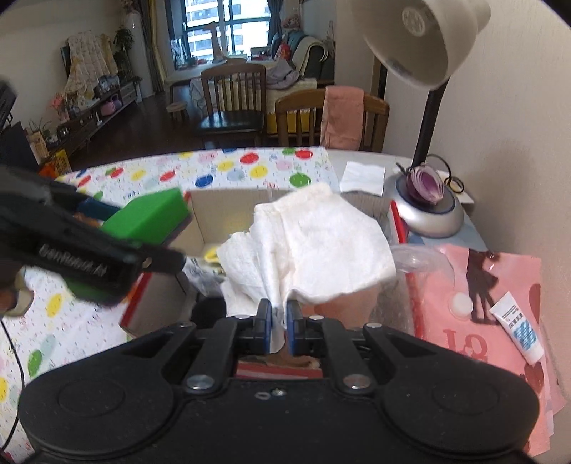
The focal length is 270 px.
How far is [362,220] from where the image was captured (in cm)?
16.6

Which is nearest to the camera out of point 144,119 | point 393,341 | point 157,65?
point 393,341

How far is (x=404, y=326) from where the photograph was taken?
22.0 cm

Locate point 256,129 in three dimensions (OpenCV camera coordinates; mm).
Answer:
(-144, -661, 1442)

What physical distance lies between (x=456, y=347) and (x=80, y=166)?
3330 millimetres

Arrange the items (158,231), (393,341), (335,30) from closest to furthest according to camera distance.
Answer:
1. (393,341)
2. (158,231)
3. (335,30)

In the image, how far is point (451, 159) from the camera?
0.548m

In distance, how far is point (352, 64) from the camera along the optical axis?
1.576m

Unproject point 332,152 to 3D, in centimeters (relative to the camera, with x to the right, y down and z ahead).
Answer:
(12.1, -21.4, 59.1)

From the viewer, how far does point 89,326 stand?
314 mm

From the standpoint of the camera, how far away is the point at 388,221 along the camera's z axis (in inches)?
12.49

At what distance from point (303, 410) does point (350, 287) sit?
0.103 m

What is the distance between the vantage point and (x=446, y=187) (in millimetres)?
443

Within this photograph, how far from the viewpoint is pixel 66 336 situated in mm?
299

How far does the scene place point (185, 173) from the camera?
56.3 cm

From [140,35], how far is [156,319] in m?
4.973

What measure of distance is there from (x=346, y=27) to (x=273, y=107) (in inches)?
32.40

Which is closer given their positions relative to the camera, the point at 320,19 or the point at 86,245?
the point at 86,245

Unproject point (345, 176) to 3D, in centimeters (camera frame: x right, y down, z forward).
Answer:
(13.2, -13.9, 52.4)

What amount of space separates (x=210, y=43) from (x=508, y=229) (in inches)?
196.50

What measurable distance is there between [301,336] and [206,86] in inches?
73.68

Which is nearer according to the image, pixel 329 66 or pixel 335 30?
pixel 335 30

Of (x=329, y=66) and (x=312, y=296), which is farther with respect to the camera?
(x=329, y=66)
